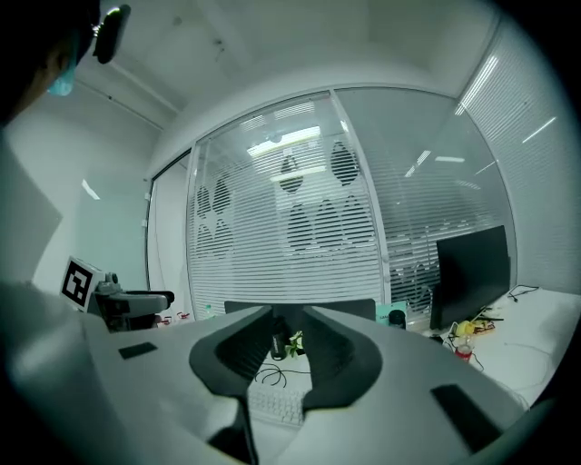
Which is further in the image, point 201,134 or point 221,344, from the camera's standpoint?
point 201,134

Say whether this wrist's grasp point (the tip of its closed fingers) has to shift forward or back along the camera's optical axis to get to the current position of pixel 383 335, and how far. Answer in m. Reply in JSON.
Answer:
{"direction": "back", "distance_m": 0.057}

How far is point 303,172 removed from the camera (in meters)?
0.734

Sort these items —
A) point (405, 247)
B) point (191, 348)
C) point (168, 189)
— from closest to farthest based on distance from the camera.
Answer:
point (191, 348)
point (405, 247)
point (168, 189)

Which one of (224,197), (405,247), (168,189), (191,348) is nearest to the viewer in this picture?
(191,348)

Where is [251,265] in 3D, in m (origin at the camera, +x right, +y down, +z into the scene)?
(-0.224, 0.165, 0.761)

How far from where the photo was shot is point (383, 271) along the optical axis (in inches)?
20.96

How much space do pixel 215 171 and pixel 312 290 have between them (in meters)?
1.049

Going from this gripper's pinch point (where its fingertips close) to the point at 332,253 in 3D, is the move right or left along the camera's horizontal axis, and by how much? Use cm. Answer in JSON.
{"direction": "right", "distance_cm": 21.1}

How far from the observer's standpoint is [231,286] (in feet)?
2.550

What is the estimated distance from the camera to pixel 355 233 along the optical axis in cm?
62.5

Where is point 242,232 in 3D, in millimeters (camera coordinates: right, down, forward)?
(-292, -24, 804)

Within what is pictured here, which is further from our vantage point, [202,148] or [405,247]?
[202,148]

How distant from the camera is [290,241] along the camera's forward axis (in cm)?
71.9

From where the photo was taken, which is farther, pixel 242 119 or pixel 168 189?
pixel 168 189

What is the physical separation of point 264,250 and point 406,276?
73.6cm

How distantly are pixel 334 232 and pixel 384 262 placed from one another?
0.888 ft

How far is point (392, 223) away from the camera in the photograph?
56.2 centimetres

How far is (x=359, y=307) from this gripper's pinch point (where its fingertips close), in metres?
0.575

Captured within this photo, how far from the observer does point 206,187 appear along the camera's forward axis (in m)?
0.917

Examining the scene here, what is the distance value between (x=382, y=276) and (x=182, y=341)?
69.0 centimetres

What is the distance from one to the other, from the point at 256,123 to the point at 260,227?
2.598 ft

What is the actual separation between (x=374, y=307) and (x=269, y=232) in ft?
2.103

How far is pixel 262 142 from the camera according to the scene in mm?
809

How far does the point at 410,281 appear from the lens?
1.671 ft

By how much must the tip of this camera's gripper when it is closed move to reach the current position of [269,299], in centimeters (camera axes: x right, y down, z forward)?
(-11.1, 28.7, 59.8)

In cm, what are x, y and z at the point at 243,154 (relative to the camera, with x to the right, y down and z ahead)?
(-32.8, -57.1, 84.1)
